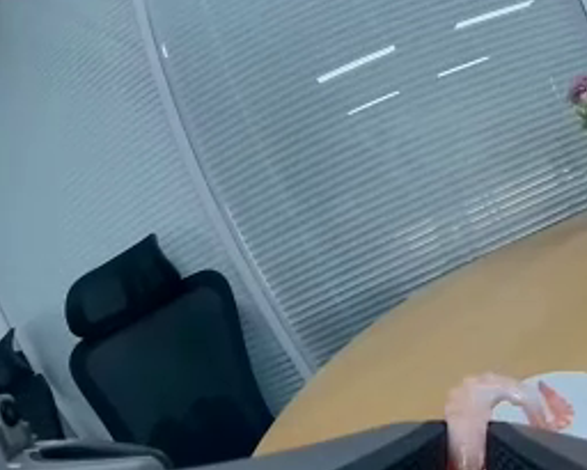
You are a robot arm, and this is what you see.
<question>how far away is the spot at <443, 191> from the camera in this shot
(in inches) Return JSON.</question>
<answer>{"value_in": 30.9}</answer>
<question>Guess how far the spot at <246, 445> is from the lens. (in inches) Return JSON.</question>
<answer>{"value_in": 32.9}</answer>
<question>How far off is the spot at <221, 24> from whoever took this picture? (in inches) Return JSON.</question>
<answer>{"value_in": 36.5}</answer>
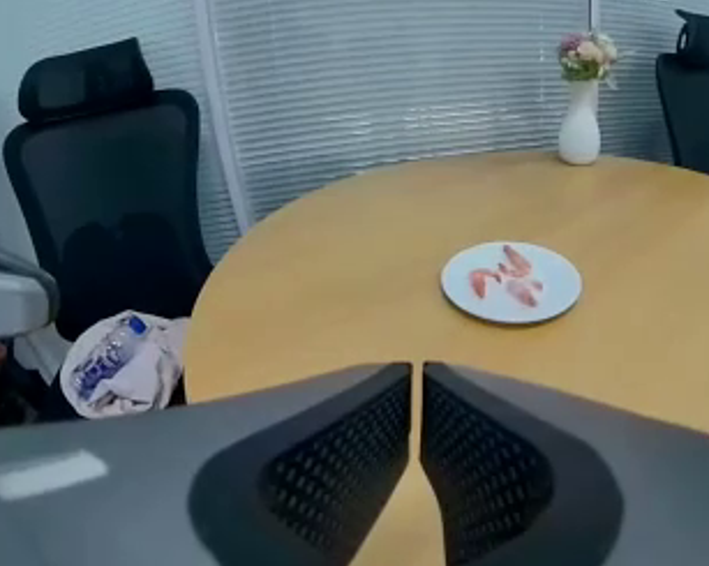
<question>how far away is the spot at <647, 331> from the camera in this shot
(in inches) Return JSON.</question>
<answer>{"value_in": 10.4}</answer>
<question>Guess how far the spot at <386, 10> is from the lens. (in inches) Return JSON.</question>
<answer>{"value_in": 27.6}</answer>
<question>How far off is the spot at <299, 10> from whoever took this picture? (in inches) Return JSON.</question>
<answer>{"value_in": 27.8}</answer>
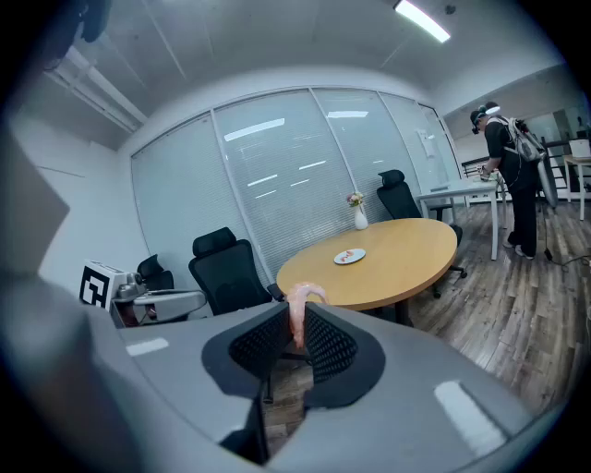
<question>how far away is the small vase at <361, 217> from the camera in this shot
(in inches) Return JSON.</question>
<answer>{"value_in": 42.1}</answer>
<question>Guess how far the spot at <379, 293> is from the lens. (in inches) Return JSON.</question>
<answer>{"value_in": 13.0}</answer>
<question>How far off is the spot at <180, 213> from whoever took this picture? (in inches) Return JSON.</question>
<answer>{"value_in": 42.6}</answer>
